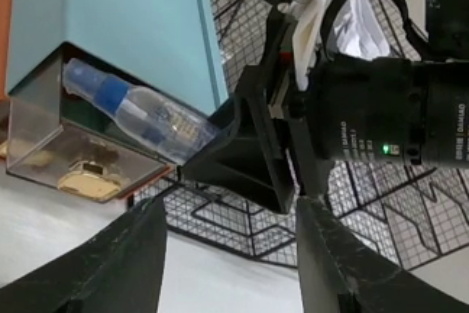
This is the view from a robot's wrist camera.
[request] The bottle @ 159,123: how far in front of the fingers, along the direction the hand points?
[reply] About 5.6 in.
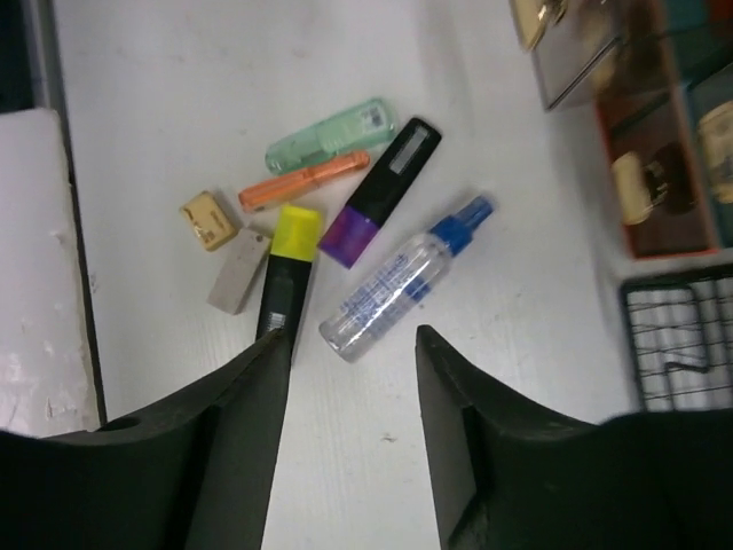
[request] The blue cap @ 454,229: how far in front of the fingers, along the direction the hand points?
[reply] About 4.5 in.
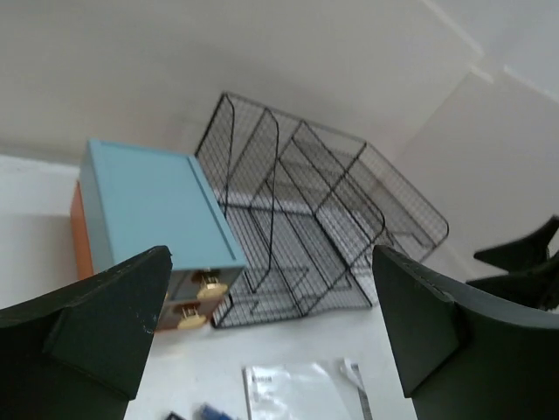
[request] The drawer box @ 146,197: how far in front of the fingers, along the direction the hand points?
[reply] About 8.4 in.
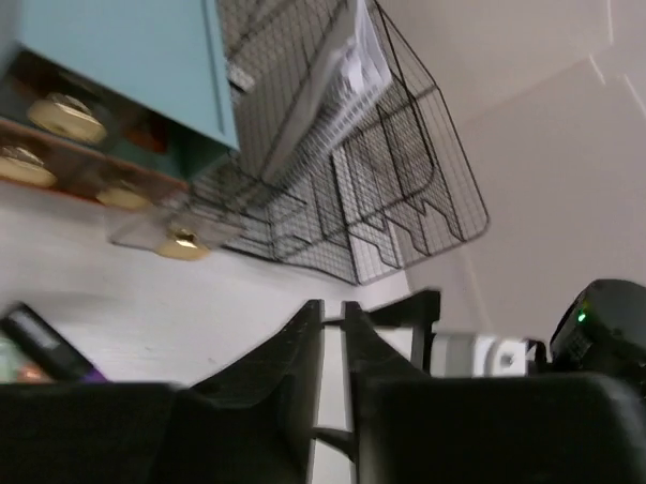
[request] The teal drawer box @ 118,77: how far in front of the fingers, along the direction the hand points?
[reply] About 7.4 in.
